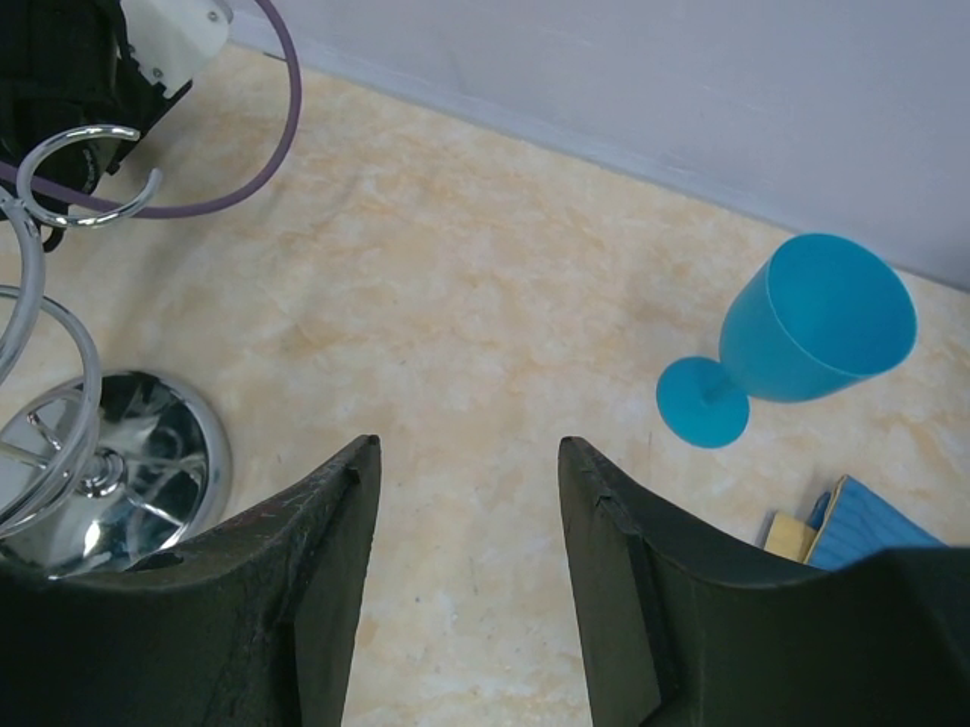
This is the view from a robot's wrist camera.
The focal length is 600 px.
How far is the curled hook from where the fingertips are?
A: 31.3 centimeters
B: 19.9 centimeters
A
